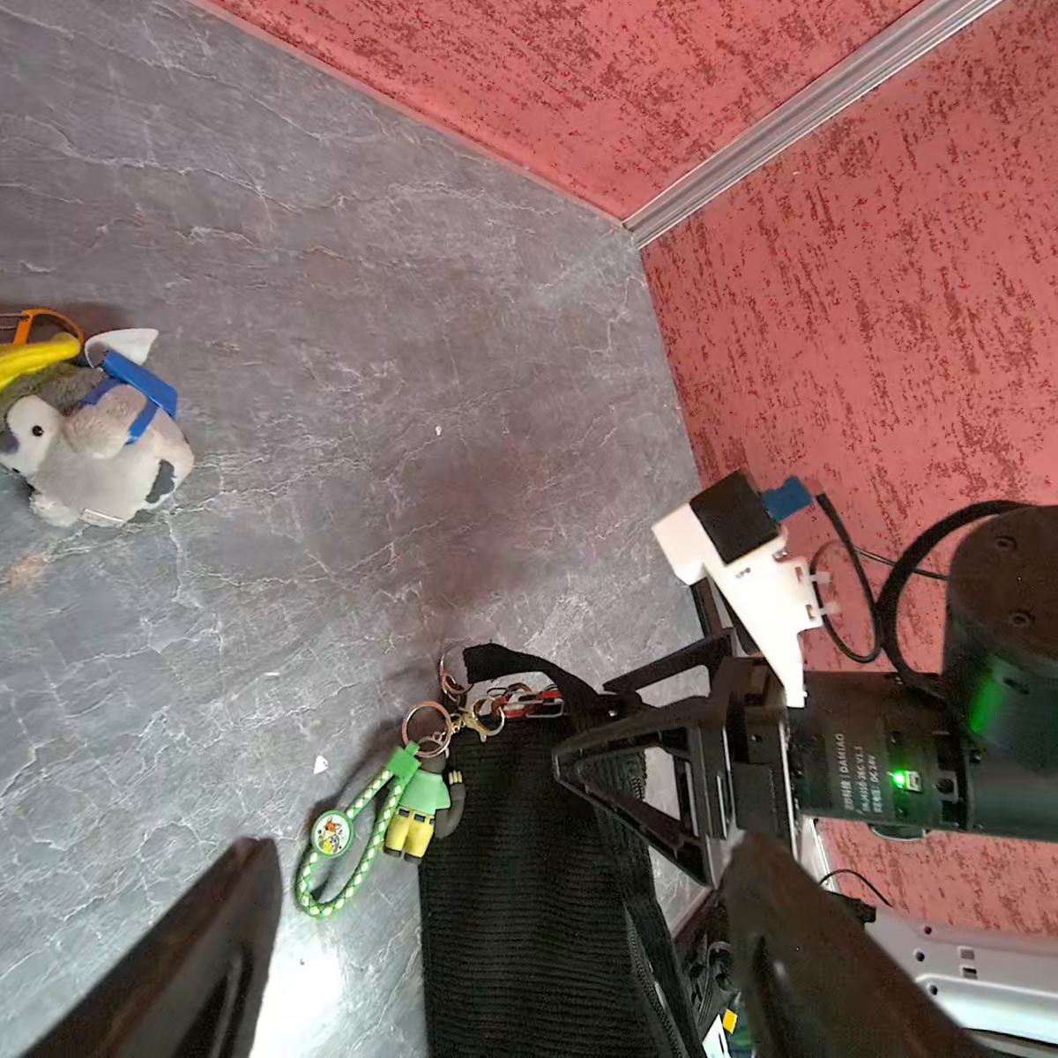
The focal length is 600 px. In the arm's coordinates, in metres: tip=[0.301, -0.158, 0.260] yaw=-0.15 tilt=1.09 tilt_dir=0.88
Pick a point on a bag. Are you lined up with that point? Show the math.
Bag: at (513, 871)
Going straight down, the gripper lands at: (100, 817)
Error right in the image ~ 0.191 m
Error up in the image ~ -0.030 m
Image right, in the arm's axes = (cos(yaw), sin(yaw)) = (cos(-0.15), sin(-0.15)) = (0.989, -0.149)
Image up, in the arm's axes = (-sin(yaw), cos(yaw)) = (0.149, 0.989)
Move = error right * image right + error up * image up = 0.191 * (0.989, -0.149) + (-0.030) * (0.149, 0.989) = (0.184, -0.058) m
Goal = tip + move = (0.301, -0.158) + (0.184, -0.058) = (0.485, -0.216) m
Length of the move = sqrt(0.184**2 + (-0.058)**2) = 0.193 m
Lined up (within 0.02 m)? 0.193 >= 0.02, so no
